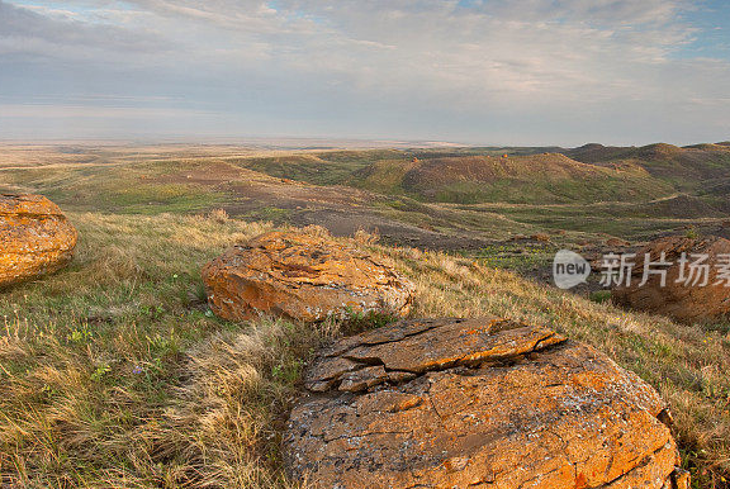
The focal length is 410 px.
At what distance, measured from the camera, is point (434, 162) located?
6442 cm

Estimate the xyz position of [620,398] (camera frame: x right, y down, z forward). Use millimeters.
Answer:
(1943, 1196, 3299)

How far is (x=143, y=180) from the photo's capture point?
4417 cm

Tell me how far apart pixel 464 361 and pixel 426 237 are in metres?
20.3

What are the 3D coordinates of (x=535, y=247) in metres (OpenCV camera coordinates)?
(8.81, 0.25, 22.59)

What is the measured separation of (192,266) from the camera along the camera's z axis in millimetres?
8433

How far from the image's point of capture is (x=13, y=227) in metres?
7.30

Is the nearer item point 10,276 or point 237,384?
point 237,384

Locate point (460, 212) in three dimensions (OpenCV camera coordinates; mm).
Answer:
(8853, -2935, 40360)

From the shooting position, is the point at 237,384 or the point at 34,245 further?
the point at 34,245

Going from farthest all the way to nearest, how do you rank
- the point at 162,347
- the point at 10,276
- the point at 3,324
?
the point at 10,276, the point at 3,324, the point at 162,347

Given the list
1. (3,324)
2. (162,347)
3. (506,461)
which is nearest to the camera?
(506,461)

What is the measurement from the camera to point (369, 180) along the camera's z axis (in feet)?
200

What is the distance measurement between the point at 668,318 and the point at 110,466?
46.0ft

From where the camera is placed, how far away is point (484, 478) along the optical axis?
2604 millimetres

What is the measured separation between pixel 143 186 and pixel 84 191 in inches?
248

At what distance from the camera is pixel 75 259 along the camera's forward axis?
28.2 ft

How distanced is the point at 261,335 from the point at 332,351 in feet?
2.76

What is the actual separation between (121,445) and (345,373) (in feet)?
6.05

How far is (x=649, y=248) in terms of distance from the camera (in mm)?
14642

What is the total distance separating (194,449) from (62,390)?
5.44 feet

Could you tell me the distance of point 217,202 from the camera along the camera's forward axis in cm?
3382

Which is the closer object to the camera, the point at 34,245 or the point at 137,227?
the point at 34,245
